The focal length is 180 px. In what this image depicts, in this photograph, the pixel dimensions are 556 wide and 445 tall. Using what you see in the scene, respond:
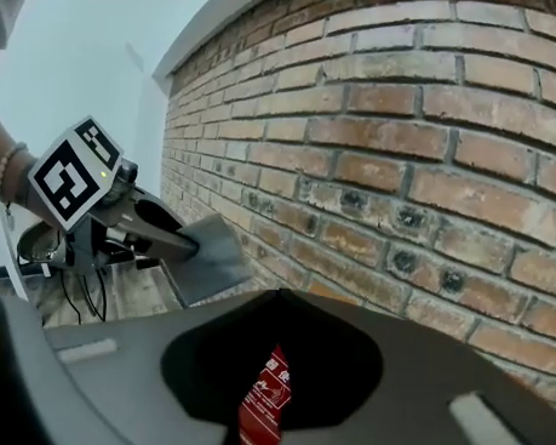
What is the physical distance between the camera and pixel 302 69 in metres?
0.307

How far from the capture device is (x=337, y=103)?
0.275 meters

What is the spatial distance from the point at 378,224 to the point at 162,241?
11.54 inches

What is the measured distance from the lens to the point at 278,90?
0.360m

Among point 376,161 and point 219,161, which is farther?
point 219,161

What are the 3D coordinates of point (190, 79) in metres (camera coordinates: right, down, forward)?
(-0.450, -0.713, 0.715)

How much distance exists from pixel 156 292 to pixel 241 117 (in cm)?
128.4

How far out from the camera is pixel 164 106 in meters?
0.992

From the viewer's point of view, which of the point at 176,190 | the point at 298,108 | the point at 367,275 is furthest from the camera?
the point at 176,190

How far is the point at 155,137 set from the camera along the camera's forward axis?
3.411ft

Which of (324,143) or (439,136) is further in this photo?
(324,143)

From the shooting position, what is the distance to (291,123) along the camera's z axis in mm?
348

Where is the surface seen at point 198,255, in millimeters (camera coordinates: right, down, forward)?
(-101, 43, 223)

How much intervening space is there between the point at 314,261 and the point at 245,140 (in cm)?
35.6

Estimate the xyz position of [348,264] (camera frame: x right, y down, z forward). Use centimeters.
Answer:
(12.3, 7.6, 30.7)

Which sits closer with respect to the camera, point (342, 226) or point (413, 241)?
point (413, 241)

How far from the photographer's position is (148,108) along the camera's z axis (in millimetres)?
942

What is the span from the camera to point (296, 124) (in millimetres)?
341

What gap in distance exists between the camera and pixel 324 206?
1.066 feet

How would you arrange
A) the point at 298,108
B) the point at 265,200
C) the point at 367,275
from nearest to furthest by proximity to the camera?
1. the point at 367,275
2. the point at 298,108
3. the point at 265,200

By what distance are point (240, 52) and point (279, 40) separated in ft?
0.601

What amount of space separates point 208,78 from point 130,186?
0.677 metres

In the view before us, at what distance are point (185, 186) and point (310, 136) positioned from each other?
679 mm
